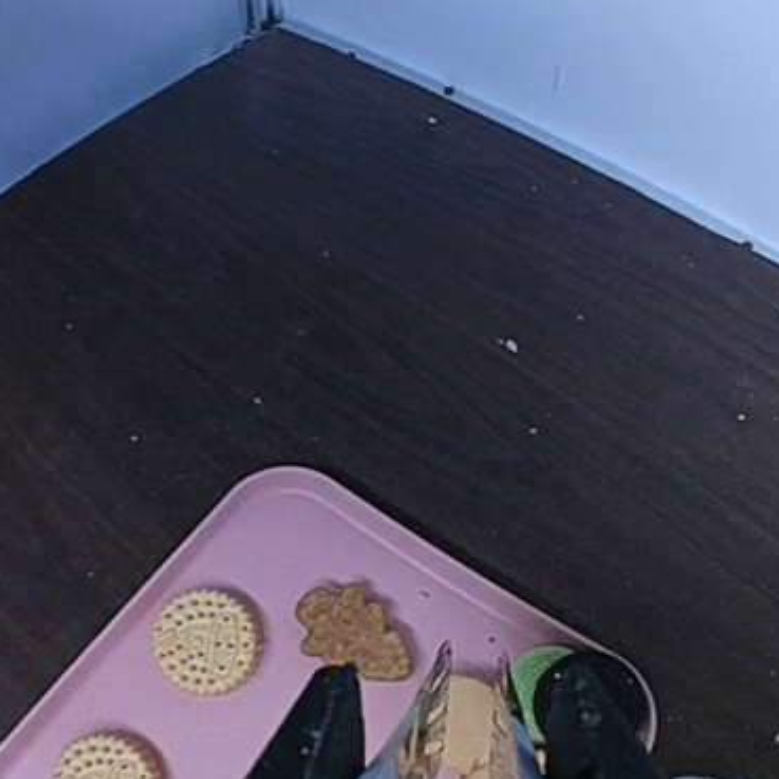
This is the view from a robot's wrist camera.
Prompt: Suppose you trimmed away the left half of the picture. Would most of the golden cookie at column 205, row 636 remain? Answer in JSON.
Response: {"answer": "no"}

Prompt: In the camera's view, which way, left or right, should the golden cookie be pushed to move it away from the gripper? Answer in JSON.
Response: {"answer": "left"}

